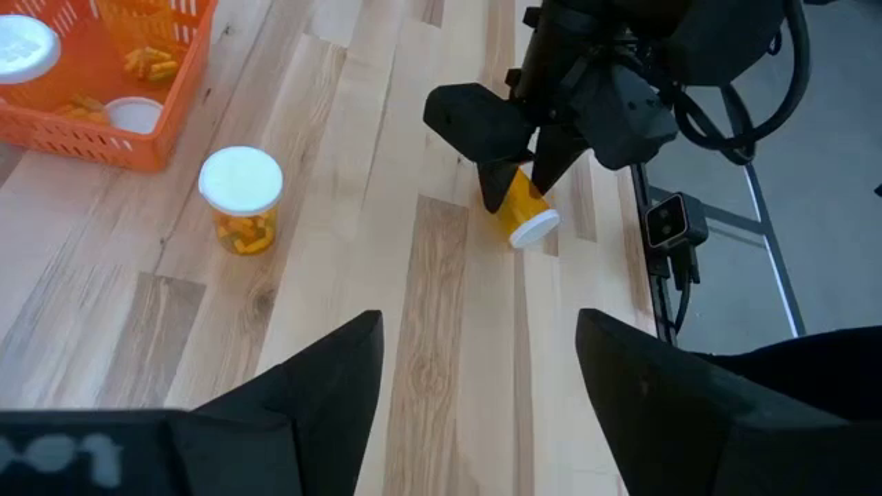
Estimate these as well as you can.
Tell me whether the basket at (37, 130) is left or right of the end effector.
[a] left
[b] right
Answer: [a]
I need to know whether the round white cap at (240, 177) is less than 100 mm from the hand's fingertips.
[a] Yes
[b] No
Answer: [b]
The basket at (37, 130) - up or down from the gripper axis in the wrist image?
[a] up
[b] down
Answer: [a]
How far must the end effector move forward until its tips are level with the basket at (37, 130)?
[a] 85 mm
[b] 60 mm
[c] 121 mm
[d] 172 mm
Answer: [d]
